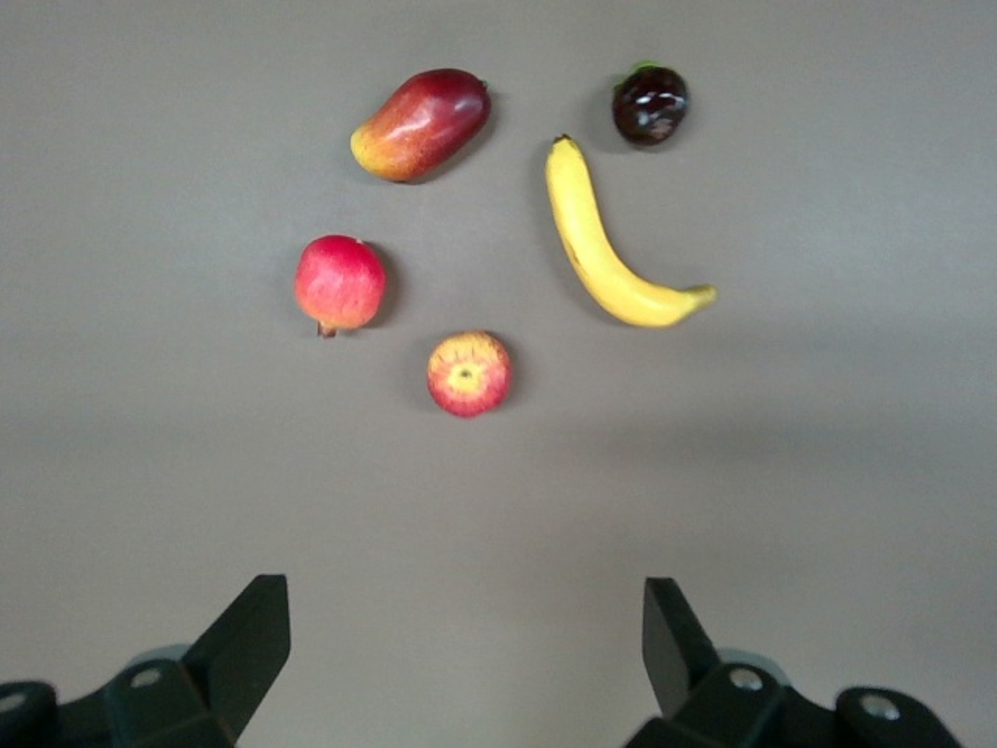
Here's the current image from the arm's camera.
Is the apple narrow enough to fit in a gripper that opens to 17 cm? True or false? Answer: true
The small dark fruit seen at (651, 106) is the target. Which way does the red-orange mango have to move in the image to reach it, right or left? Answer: right
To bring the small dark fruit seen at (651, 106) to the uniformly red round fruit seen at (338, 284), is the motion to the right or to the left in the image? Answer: left
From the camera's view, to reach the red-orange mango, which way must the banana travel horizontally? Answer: left
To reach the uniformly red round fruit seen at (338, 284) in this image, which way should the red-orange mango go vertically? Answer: down
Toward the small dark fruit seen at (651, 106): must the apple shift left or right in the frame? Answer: right
